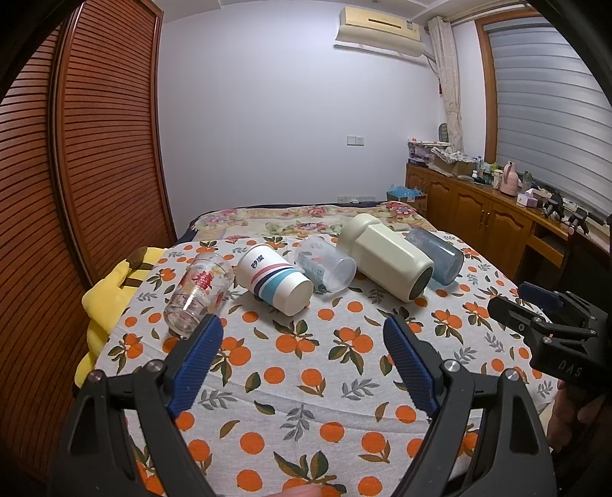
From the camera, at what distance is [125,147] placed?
705 millimetres

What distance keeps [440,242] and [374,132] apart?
6.867ft

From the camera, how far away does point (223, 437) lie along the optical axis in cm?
14.6

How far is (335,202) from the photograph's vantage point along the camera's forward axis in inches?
91.88

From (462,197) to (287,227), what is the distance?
4.399 ft

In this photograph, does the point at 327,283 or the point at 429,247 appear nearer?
the point at 327,283

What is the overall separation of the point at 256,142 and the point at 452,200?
1766 millimetres

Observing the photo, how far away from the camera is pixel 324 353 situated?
23.8 centimetres

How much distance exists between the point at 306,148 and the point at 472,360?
215.6 centimetres

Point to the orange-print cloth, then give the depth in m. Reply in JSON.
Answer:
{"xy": [306, 363], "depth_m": 0.225}

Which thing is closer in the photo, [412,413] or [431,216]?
[412,413]

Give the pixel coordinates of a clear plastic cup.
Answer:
(325, 264)

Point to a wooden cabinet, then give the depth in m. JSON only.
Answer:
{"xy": [497, 226], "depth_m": 1.135}

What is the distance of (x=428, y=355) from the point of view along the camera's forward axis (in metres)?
0.08

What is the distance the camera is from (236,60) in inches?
59.70

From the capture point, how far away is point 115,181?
2.194 ft

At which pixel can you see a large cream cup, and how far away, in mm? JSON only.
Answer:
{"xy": [386, 256], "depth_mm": 298}

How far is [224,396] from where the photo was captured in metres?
0.18

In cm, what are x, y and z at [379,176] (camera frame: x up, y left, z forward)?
(80.0, -77.3, 224.3)

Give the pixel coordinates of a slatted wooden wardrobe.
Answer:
(77,172)

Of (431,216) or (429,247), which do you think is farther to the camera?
(431,216)

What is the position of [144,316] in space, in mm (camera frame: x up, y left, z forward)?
(-89, 225, 269)

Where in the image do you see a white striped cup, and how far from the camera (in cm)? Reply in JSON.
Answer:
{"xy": [274, 279], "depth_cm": 27.3}
